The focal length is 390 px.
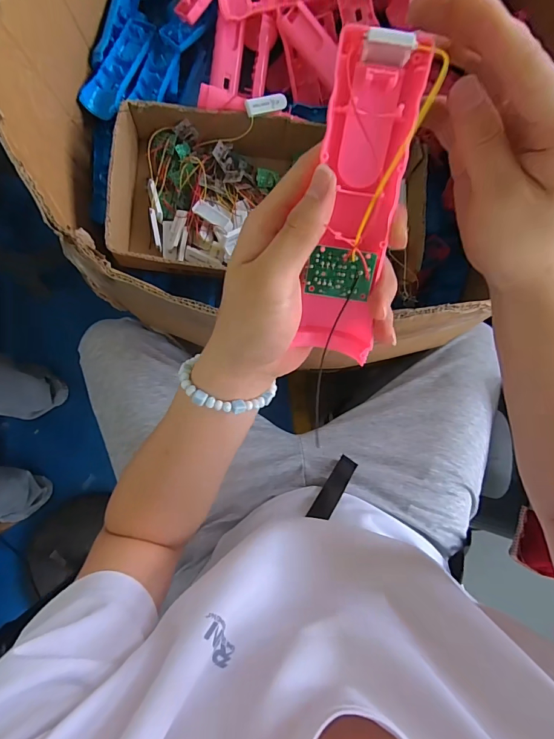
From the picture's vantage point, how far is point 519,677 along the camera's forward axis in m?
0.211

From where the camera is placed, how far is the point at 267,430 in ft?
1.876

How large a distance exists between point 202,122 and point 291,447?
1.547 ft

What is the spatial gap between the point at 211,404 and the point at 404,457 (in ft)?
1.188

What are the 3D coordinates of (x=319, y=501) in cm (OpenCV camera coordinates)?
(4.8, 14.7, 43.4)

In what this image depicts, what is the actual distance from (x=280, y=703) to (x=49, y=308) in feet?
3.915

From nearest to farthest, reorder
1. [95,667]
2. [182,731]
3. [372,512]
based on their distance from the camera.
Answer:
[182,731] < [95,667] < [372,512]

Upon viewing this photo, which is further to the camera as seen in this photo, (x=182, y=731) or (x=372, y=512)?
(x=372, y=512)

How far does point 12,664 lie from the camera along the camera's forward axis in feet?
0.685

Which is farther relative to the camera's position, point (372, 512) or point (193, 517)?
point (372, 512)

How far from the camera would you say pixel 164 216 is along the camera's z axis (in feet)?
1.840

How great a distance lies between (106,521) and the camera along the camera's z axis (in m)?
0.342

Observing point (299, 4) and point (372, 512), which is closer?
point (372, 512)

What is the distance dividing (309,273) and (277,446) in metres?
0.372

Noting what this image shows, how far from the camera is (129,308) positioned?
0.579m

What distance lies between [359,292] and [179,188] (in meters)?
0.452

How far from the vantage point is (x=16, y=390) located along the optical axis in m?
0.923

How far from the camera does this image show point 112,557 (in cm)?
31.9

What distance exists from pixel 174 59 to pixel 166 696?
0.738 meters

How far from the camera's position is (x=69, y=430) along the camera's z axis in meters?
1.162

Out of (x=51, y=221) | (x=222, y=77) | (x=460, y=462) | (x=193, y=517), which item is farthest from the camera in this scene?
(x=222, y=77)

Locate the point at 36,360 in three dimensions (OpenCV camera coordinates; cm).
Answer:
(-71.3, -2.6, 115.6)

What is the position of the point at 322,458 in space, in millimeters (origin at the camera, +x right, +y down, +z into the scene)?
(63, 122, 535)
